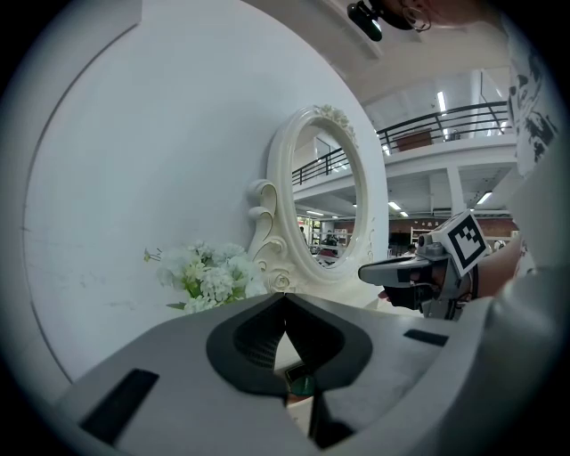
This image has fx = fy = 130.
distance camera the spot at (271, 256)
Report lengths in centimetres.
30.5

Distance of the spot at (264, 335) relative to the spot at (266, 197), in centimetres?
26.0

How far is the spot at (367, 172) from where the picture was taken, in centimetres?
59.7

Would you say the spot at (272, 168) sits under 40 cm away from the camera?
yes

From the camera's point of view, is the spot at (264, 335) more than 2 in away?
yes

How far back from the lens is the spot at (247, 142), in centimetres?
31.6

